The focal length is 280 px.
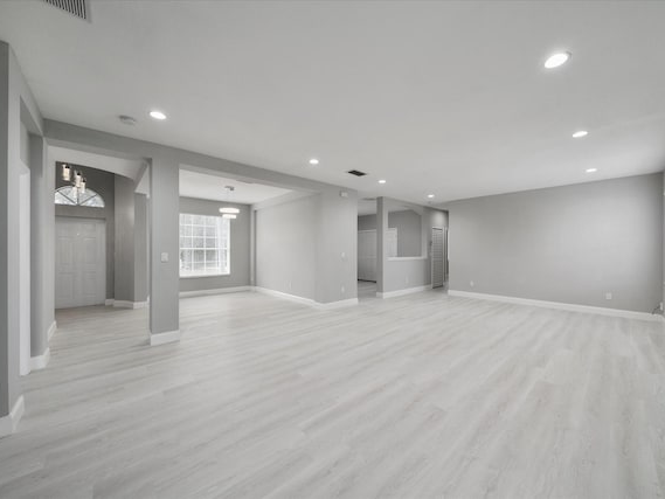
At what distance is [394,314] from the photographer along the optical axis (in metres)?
5.44

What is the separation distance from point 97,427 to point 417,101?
3.65 m

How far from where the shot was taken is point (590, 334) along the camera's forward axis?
3954 millimetres

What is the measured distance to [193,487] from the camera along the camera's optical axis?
153cm

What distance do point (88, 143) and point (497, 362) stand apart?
5.30m

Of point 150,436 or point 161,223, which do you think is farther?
point 161,223

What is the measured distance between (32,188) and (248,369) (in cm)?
307

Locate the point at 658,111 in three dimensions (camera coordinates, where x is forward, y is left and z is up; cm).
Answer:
(259, -320, 135)

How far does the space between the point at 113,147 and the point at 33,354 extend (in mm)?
2459

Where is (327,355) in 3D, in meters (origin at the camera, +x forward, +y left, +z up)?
(3.38, 0.04, -1.26)

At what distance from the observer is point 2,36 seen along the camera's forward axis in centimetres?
202

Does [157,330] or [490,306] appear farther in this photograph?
[490,306]

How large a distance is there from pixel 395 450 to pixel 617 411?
6.09ft

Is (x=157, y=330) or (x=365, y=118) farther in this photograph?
(x=157, y=330)

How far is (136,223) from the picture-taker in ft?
21.4

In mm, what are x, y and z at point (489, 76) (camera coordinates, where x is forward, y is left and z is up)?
(2172, -1247, 1370)

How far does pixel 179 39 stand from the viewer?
1.94 m

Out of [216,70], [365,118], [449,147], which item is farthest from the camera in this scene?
[449,147]

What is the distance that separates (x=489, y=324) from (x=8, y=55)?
6.09 metres

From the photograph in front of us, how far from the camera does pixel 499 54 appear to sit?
1914 mm

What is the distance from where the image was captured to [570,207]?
5597 mm

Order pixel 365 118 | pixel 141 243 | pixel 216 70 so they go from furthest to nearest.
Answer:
pixel 141 243, pixel 365 118, pixel 216 70

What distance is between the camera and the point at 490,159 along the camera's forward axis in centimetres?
418
